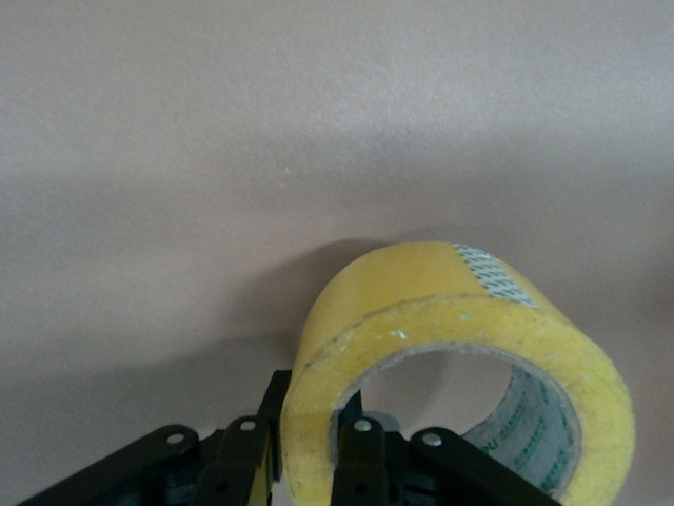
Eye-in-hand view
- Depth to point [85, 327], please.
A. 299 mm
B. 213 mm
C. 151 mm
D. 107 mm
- C
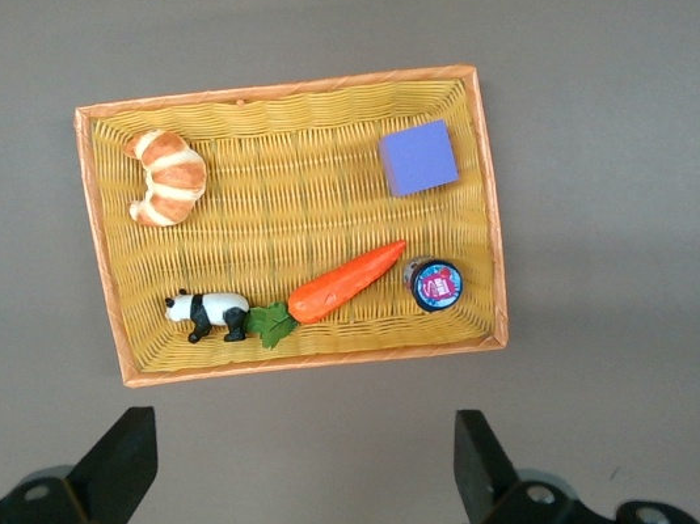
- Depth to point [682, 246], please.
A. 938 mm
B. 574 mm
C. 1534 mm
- B
